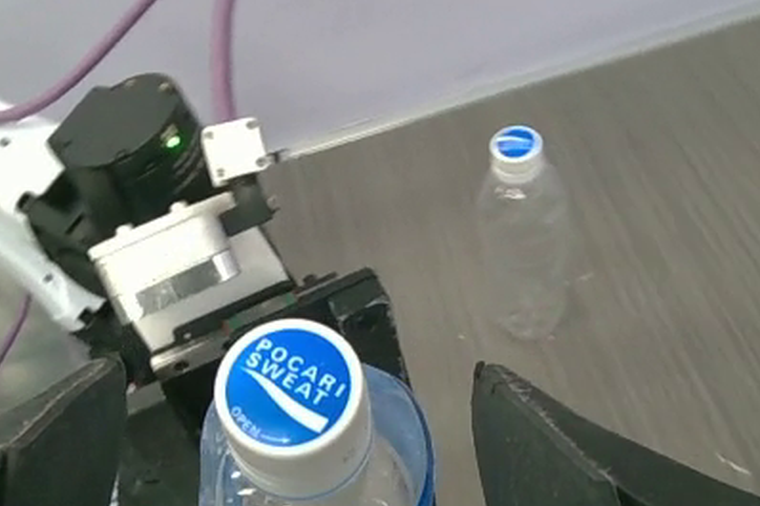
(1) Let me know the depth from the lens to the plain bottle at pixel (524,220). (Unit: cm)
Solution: Roughly 49.6 cm
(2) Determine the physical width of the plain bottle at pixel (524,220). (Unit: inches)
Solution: Roughly 2.5 in
